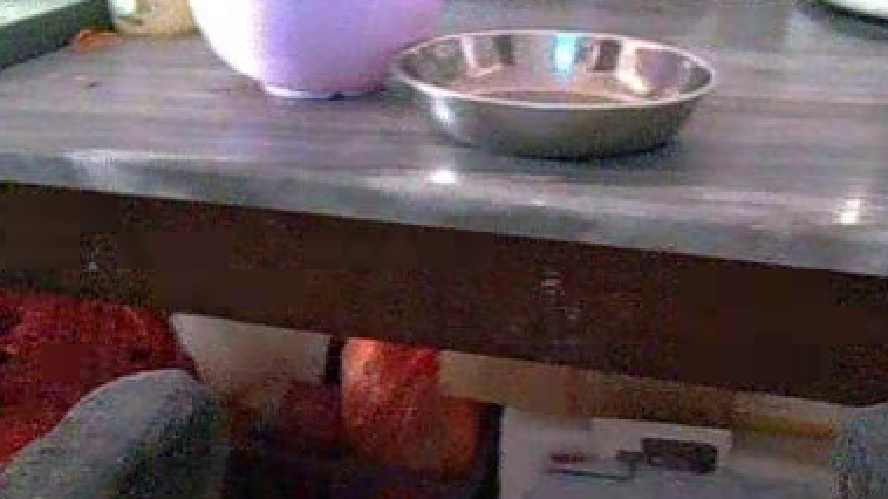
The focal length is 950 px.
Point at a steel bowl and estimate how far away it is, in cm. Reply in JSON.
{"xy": [598, 87], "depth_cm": 49.0}
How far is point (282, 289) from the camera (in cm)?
45.2
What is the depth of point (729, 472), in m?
0.957
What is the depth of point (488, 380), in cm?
100.3
